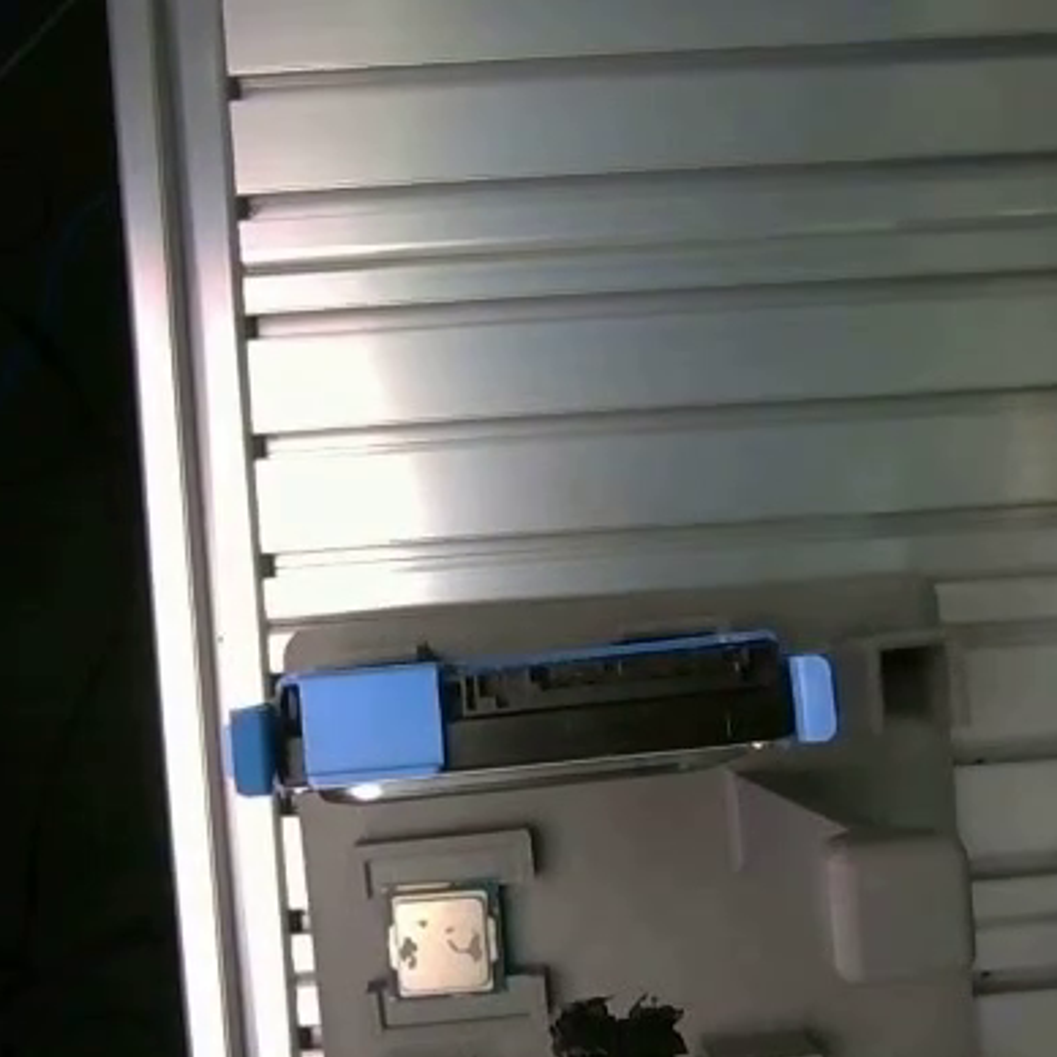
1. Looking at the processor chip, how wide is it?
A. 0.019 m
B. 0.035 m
B.
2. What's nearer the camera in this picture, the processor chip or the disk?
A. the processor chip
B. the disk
B.
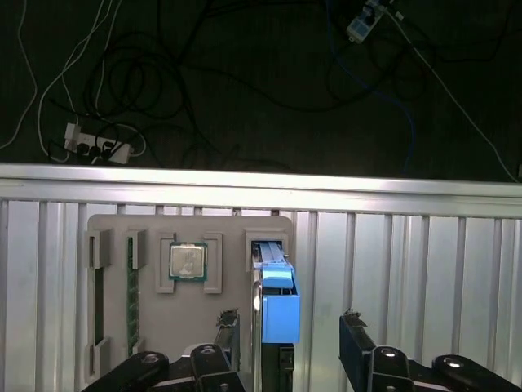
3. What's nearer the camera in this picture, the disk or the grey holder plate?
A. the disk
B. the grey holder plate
A.
